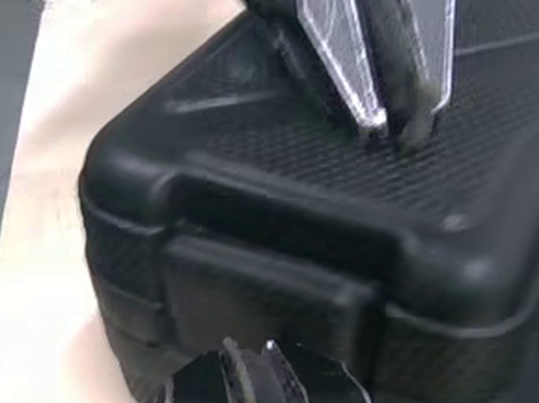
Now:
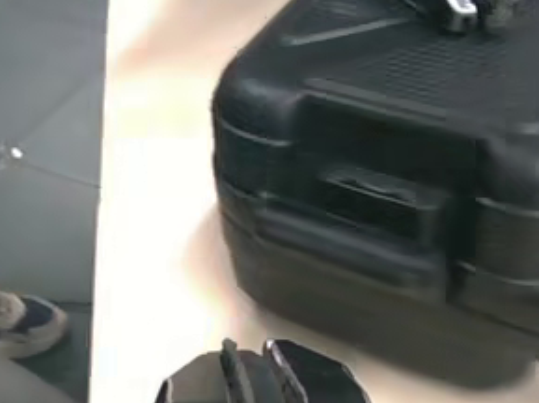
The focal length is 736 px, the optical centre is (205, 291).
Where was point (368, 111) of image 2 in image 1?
[255, 195]
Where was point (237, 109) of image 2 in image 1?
[104, 187]
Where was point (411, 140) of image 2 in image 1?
[306, 233]
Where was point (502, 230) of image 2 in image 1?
[418, 347]
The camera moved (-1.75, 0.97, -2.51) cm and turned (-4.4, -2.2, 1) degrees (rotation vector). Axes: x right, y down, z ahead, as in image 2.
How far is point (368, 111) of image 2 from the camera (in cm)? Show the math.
Same point in image 1: (255, 195)
Lens distortion: small
Without the rotation = (255, 195) rotated by (4.4, 2.2, -1) degrees = (282, 135)
Shift in x = 282 − 368 = -86 px
Pixels from centre = 282 − 205 = 77 px
Depth = (focal length × move right − pixels from centre × move ahead) / shift = (736 × (-1.75) − 77 × (-2.51)) / (-86) = (-1288 − (-193.27)) / (-86) = -1094.73 / (-86) = 12.7 cm
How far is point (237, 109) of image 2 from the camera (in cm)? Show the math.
Same point in image 1: (104, 187)
Lens distortion: small
Without the rotation = (104, 187) rotated by (4.4, 2.2, -1) degrees = (129, 131)
Shift in x = 129 − 237 = -108 px
Pixels from centre = 129 − 205 = -76 px
Depth = (focal length × move right − pixels from centre × move ahead) / shift = (736 × (-1.75) − (-76) × (-2.51)) / (-108) = (-1288 − 190.76) / (-108) = -1478.76 / (-108) = 13.7 cm
